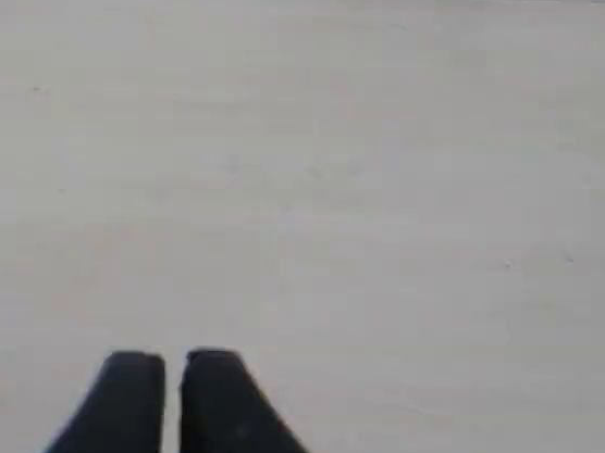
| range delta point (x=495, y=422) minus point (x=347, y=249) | -74 mm. |
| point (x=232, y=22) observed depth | 639 mm. |
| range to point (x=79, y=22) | 604 mm. |
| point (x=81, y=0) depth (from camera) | 634 mm. |
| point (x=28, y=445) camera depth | 320 mm. |
